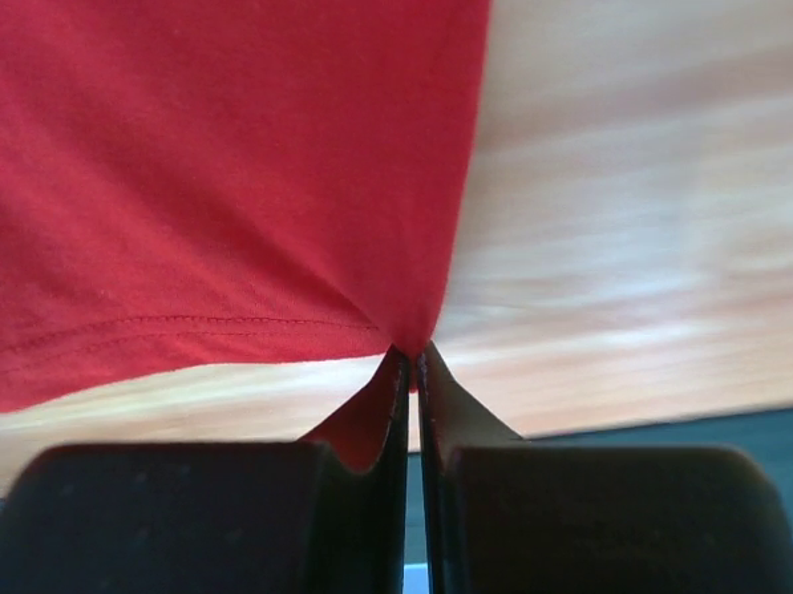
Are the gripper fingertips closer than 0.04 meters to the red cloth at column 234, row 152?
no
